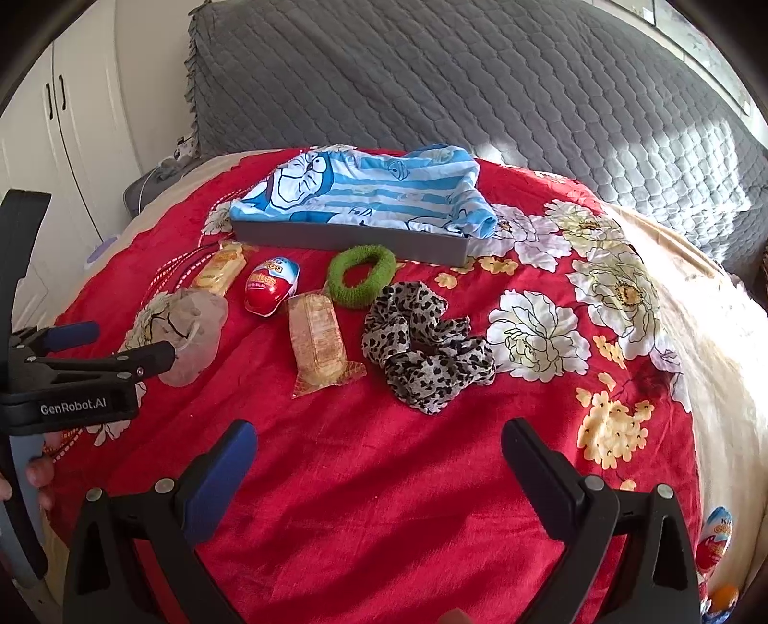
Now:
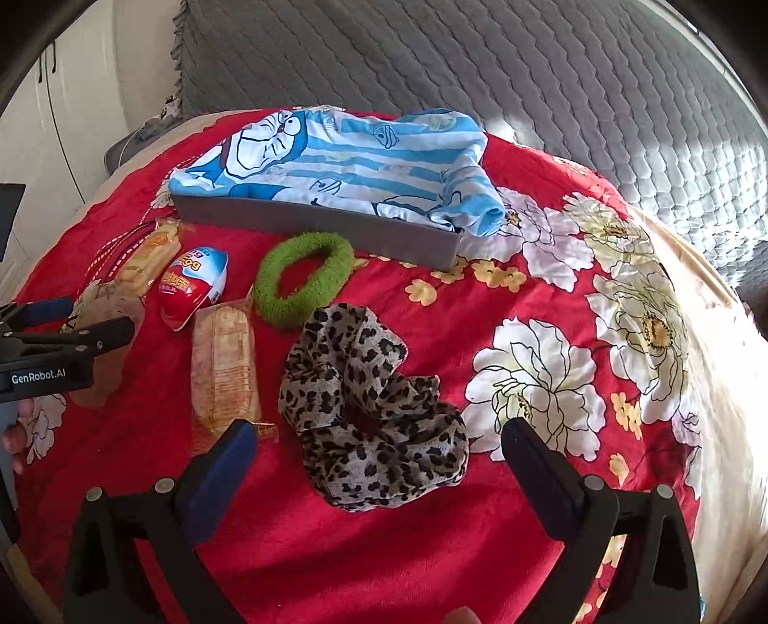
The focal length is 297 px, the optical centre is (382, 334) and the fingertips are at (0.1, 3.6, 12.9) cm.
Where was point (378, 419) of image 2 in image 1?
[436, 344]
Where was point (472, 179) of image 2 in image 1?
[471, 199]
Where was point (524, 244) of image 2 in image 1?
[515, 243]
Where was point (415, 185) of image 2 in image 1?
[429, 208]
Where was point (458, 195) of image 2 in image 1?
[463, 211]
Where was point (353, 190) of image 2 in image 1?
[383, 214]
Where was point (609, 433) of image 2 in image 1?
[595, 361]
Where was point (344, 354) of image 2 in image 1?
[408, 311]
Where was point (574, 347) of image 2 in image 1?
[559, 307]
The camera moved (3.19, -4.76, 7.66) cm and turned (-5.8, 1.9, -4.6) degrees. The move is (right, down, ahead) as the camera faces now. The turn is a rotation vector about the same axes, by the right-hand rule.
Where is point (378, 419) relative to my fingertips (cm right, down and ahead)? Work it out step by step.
Same point in image 1: (436, 344)
Lens distortion: small
Without the rotation = (436, 344) rotated by (5.8, -1.9, 4.6) degrees = (426, 318)
Shift in y = 318 − 419 = -101 px
Pixels from centre = 318 − 334 = -16 px
Depth = (focal length × move down − pixels from centre × move ahead) / shift = (297 × (-4.76) − (-16) × 7.66) / (-101) = (-1413.72 − (-122.56)) / (-101) = -1291.16 / (-101) = 12.8 cm
Right of the camera = (x − centre x) × depth / focal length = (378 − 382) × 12.8 / 297 = -0.2 cm
Down from the camera = (y − centre y) × depth / focal length = (419 − 334) × 12.8 / 297 = 3.7 cm
From the fingertips = (right, down, depth) − fingertips = (-0.2, 3.7, 12.8) − (0.1, 3.6, 12.9) = (-0.3, 0.1, -0.1) cm
Between the fingers? yes
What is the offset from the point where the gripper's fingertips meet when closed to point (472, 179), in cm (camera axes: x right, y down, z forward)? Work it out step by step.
Same point in image 1: (471, 199)
Lens distortion: too large to triangulate
Depth by eye ≈ 18.6 cm
Right of the camera ≈ 6.5 cm
Down from the camera ≈ -11.3 cm
From the fingertips = (right, down, depth) − fingertips = (6.5, -11.3, 18.6) − (0.1, 3.6, 12.9) = (6.4, -14.9, 5.7) cm
Between the fingers? no
